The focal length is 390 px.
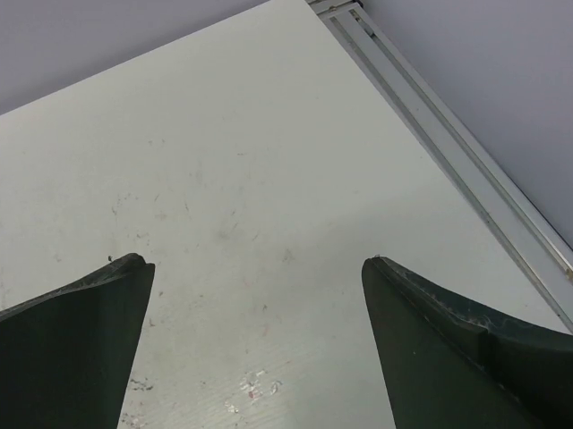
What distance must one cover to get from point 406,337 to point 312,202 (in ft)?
1.00

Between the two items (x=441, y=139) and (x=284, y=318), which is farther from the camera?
(x=441, y=139)

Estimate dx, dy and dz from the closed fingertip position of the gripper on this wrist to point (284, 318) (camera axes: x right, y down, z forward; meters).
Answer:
(0.010, 0.077, 0.207)

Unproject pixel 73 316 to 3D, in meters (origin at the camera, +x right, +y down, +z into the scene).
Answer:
(-0.048, 0.023, 0.085)

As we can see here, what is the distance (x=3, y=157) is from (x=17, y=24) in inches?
6.81

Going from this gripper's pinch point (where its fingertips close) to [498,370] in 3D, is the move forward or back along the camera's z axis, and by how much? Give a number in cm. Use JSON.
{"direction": "back", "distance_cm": 8.2}

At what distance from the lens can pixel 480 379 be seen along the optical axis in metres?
0.07

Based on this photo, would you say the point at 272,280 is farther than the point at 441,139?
No

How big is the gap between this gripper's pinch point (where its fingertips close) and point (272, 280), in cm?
23.0

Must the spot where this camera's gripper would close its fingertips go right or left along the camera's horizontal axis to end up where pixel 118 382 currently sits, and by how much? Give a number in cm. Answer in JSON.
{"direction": "left", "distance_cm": 3.8}

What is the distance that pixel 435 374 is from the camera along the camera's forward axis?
3.55 inches

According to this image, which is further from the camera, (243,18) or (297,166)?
(243,18)

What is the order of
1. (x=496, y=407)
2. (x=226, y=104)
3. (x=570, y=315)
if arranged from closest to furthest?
(x=496, y=407)
(x=570, y=315)
(x=226, y=104)

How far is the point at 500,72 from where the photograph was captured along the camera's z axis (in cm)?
38.9

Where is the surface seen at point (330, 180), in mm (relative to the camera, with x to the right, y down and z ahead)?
(46, -37, 419)

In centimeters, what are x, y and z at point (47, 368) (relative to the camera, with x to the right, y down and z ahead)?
(-4.8, 3.1, 7.4)

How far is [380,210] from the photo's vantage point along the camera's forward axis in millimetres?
396

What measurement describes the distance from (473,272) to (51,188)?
0.48m

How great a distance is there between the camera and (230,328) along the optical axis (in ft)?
1.17

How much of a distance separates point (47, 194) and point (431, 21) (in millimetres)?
502

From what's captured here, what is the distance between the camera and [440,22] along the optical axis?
1.460ft

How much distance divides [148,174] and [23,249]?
164 mm

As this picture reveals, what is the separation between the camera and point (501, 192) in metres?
0.41

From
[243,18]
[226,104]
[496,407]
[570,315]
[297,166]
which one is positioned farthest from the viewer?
[243,18]

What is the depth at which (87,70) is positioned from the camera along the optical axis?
55.4 cm

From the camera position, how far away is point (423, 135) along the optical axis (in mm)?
448

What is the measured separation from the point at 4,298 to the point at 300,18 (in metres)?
0.51
